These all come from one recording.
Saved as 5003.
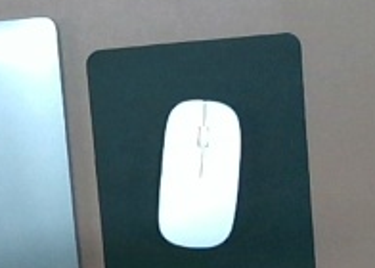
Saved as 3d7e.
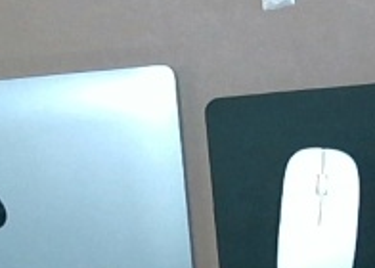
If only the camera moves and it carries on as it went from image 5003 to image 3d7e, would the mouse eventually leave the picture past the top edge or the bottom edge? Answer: the bottom edge
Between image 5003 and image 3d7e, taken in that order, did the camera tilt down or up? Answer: up
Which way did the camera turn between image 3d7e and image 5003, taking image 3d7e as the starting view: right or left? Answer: right
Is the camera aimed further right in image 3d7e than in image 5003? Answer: no
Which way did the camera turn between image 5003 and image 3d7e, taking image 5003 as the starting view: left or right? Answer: left
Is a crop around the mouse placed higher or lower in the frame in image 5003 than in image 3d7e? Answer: higher
